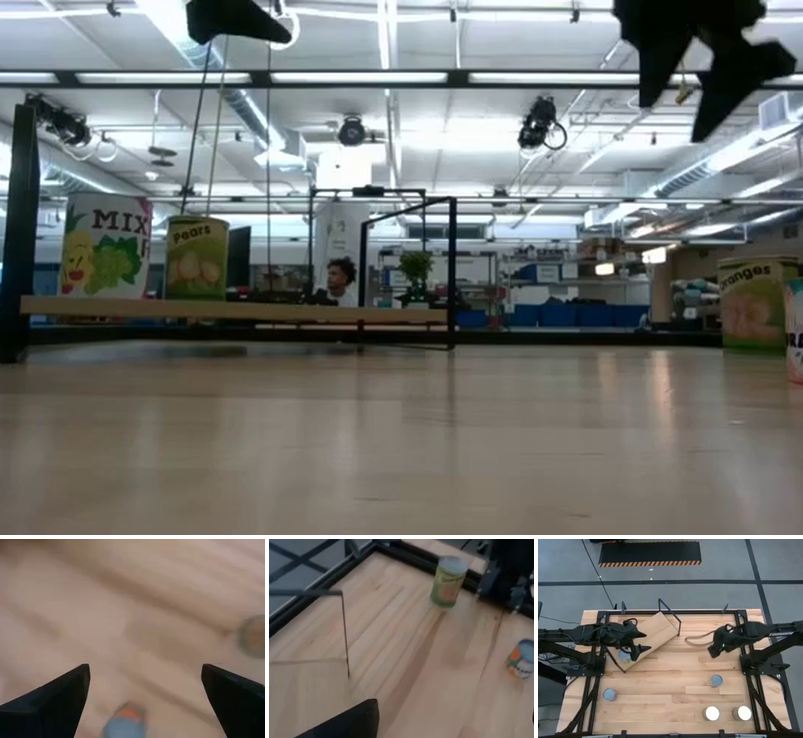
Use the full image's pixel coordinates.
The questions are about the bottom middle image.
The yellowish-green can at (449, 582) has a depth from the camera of 0.56 metres.
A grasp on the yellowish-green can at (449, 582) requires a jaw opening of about 0.06 metres.
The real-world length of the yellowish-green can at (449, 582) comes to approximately 0.11 metres.
